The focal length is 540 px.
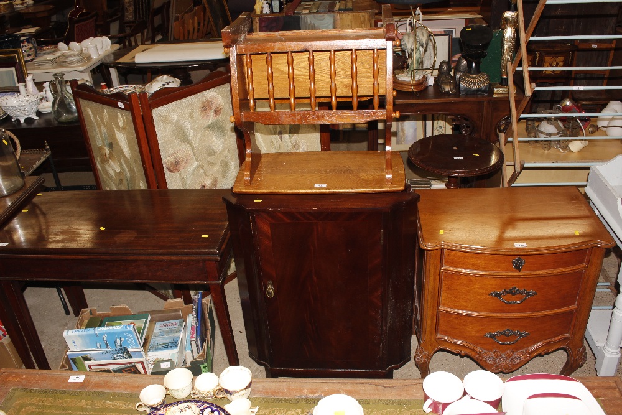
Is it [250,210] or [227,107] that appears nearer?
[250,210]

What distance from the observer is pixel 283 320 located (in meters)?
2.28

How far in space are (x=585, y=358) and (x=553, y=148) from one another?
1.28m

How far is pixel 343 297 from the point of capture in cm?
219

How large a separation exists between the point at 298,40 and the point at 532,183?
5.26 feet

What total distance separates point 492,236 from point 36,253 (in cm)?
181

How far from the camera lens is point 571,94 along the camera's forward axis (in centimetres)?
434

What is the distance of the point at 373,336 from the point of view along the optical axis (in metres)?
2.28

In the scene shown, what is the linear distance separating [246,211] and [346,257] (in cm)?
43

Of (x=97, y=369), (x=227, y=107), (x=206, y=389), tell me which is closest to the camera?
(x=206, y=389)

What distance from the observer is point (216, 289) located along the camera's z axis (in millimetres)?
2189

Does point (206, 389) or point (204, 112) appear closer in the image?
point (206, 389)

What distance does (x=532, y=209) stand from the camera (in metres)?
2.26

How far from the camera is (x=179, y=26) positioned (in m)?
5.57

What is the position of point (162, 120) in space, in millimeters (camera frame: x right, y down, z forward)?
(-741, -433, 2670)

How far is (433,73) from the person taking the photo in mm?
3402

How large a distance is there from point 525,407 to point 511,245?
677 mm

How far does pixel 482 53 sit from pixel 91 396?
2542mm

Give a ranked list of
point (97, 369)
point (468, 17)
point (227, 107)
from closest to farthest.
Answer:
1. point (97, 369)
2. point (227, 107)
3. point (468, 17)

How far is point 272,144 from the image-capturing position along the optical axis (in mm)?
3035

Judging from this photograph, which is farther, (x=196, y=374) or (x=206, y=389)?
(x=196, y=374)

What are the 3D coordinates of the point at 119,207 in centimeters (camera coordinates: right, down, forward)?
(-87, 0, 245)

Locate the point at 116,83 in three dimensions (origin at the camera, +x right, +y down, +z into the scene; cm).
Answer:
(-174, -111, 480)
